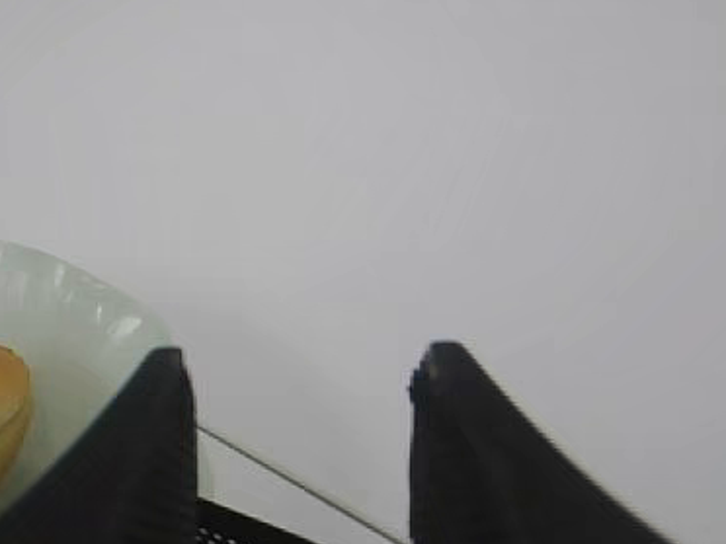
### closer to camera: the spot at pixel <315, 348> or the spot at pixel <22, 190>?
spot at pixel <315, 348>

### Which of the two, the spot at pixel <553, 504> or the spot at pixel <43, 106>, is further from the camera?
spot at pixel <43, 106>

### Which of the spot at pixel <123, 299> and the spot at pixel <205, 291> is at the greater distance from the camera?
spot at pixel <205, 291>

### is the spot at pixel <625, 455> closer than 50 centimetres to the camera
yes

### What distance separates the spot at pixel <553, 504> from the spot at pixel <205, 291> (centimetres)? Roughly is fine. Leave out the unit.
35

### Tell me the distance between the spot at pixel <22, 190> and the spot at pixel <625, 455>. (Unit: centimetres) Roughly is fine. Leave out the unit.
31

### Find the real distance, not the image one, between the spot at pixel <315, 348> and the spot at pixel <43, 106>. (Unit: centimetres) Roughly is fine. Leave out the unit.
26

